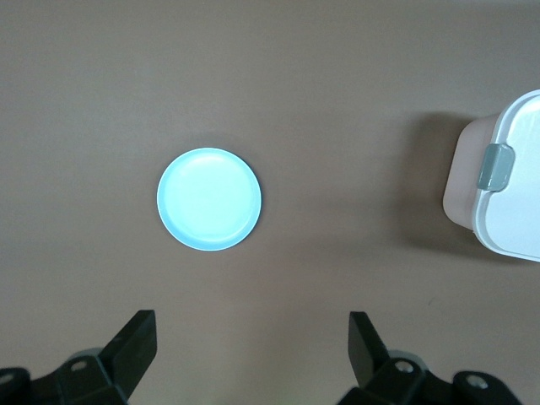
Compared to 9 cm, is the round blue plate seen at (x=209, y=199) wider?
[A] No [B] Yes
B
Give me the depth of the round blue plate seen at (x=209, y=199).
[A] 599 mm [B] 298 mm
A
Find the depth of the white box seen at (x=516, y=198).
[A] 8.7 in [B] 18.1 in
B
